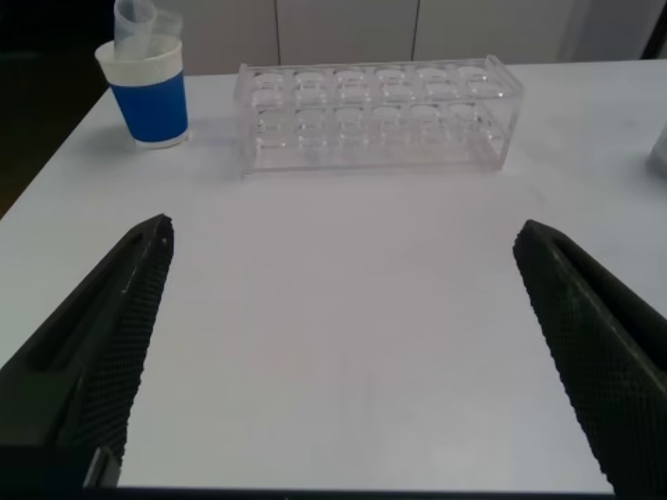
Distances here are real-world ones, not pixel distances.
Now find how far the spot at pixel column 214, row 178 is from the spot at pixel column 161, row 25. Answer: Looks like 5.4 inches.
i need the depth for the spot at pixel column 36, row 245 Answer: I'd estimate 13.2 inches.
Where along the depth axis is the spot at pixel column 88, row 61, counting from the camera? Answer: 106.4 inches, roughly.
How far away does the spot at pixel column 71, row 356 sit from the point where this was shot? Answer: I'd say 2.9 inches.
Which has the larger depth value, the spot at pixel column 491, row 371 or the spot at pixel column 214, row 178? Answer: The spot at pixel column 214, row 178.
I need the actual distance from the spot at pixel column 491, row 371 to the spot at pixel column 36, row 245, not the on-screen one. Answer: About 13.3 inches apart.
Depth reading at the spot at pixel column 395, row 90? Answer: Somewhere near 15.2 inches.
